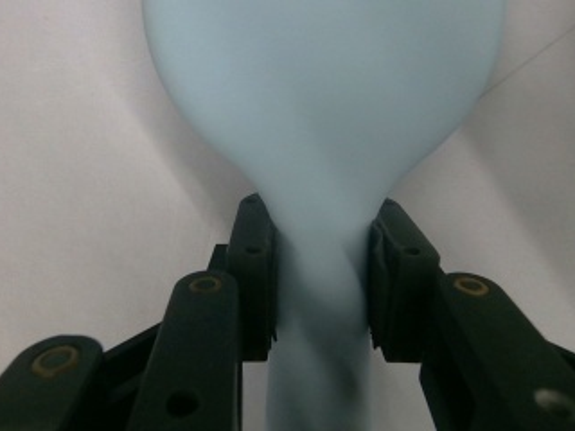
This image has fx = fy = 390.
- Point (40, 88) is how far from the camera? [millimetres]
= 106
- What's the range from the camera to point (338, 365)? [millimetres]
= 84
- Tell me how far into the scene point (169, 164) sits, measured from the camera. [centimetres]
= 10.8
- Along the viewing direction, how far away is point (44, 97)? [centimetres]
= 10.6
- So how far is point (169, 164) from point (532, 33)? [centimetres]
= 10.7
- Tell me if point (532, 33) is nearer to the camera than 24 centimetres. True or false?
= True.
